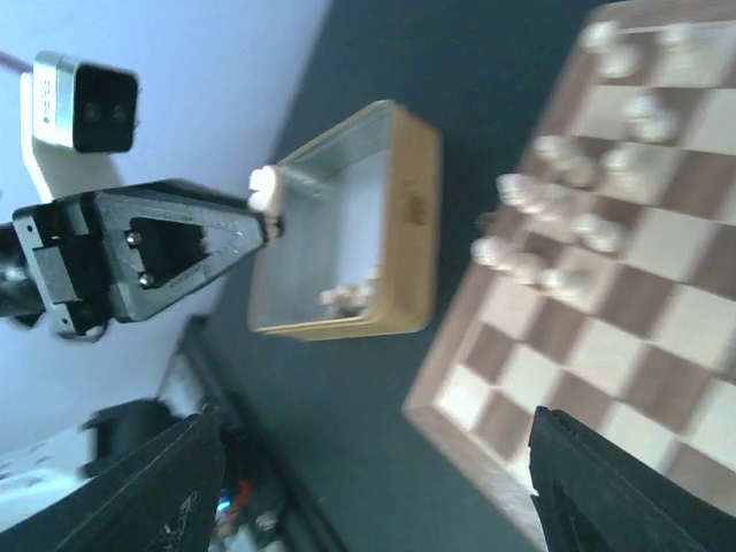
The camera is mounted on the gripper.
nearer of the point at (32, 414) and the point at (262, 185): the point at (262, 185)
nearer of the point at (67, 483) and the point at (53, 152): the point at (53, 152)
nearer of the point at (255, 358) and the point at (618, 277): the point at (618, 277)
